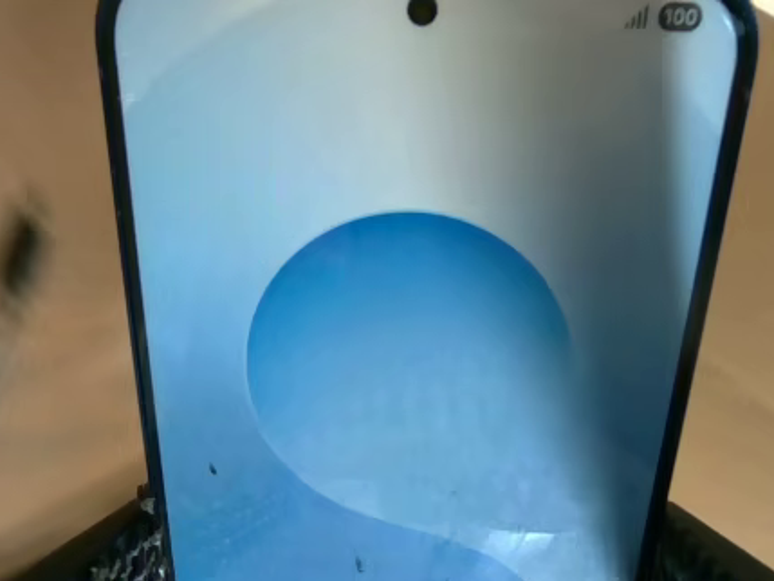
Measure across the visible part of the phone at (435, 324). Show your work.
Physical size ≈ 7.6 cm
Edges: (132, 324), (702, 324)
Size in the image = 702 − 132 = 570 px
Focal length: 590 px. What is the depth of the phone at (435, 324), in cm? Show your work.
Distance = focal length × physical size / size in the image = 590 × 7.6 / 570 = 7.9 cm
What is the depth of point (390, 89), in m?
0.070
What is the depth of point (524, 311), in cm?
7.7
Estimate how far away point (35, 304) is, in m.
0.229
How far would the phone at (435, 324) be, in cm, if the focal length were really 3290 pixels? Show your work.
Distance = focal length × physical size / size in the image = 3290 × 7.6 / 570 = 43.9 cm
